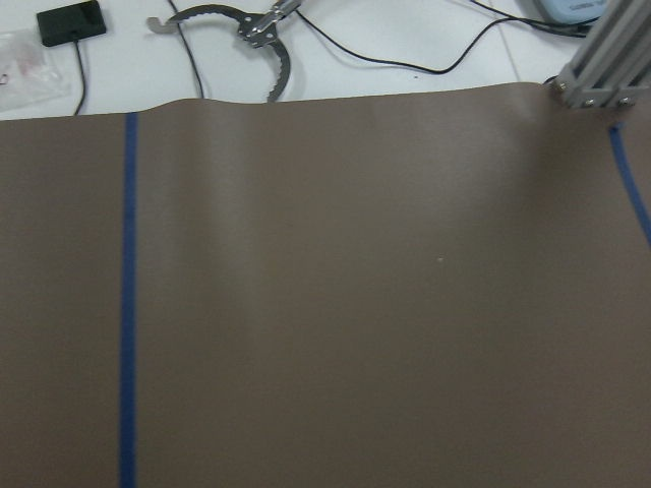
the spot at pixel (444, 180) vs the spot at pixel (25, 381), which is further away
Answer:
The spot at pixel (444, 180).
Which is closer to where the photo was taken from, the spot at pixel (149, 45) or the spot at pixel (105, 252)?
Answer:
The spot at pixel (105, 252).
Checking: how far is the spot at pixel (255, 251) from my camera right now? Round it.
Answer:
35 cm.
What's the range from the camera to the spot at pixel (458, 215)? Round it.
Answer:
37 cm.
